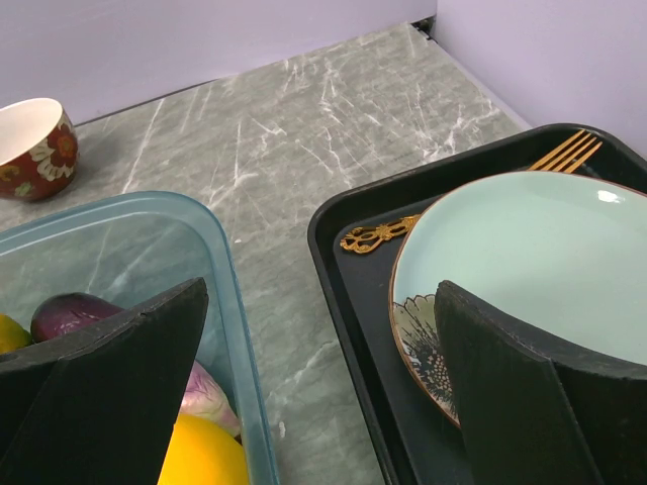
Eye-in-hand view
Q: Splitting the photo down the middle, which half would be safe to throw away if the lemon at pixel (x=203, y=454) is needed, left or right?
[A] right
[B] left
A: [A]
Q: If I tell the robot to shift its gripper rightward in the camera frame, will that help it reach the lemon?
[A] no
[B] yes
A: [A]
